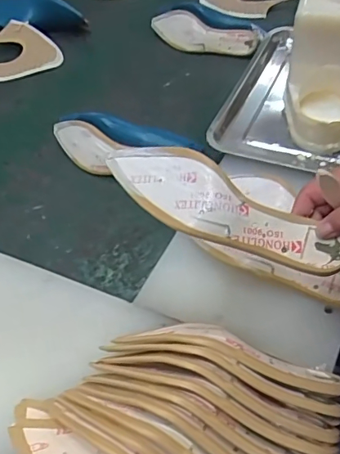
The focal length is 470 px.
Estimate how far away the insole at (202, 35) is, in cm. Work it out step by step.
Edge pixels: (151, 21), (254, 50)
True size ≈ 22.8 cm
Apparent size = sqrt((254 - 151)^2 + (50 - 21)^2) = 107 px
Distance from the camera = focal length * true size / apparent size = 470 * 22.8 / 107 = 100.1 cm
